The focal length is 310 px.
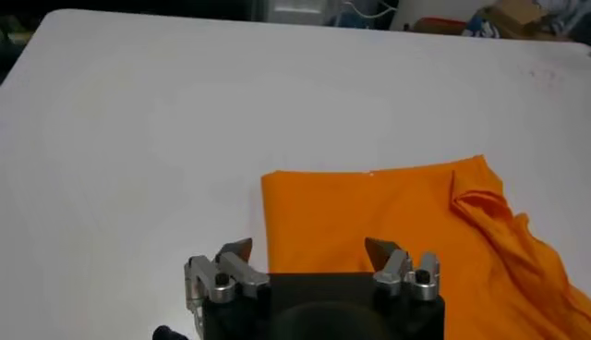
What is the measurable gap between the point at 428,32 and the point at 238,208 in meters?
2.21

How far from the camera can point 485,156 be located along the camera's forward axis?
1.316 feet

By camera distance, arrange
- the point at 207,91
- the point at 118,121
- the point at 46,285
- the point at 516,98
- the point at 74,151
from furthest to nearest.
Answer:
the point at 516,98 → the point at 207,91 → the point at 118,121 → the point at 74,151 → the point at 46,285

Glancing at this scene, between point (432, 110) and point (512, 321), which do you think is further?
point (432, 110)

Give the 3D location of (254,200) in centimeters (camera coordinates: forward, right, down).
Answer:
(29.5, -4.0, 2.5)

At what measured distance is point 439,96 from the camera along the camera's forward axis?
19.15 inches

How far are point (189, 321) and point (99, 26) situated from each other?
46.2 cm

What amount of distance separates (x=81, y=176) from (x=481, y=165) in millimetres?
437

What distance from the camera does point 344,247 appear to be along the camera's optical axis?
0.27 metres

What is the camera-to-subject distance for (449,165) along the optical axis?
36.8 cm

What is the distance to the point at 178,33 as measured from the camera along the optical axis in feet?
1.58

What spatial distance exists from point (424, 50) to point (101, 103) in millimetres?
561

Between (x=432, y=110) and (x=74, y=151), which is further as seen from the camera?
(x=432, y=110)

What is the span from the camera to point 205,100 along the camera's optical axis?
15.10 inches

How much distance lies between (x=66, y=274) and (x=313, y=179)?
0.730 ft

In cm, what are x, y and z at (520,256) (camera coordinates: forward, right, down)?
(28.3, 21.0, 7.6)

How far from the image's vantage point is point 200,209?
280 mm

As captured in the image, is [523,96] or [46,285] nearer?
[46,285]

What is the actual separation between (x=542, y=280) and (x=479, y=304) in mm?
67

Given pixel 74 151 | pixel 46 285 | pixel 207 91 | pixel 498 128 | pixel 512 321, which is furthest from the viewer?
pixel 498 128

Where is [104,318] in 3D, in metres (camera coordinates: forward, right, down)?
(0.211, -0.133, 0.100)

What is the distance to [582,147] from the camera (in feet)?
1.50

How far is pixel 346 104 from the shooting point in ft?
1.40
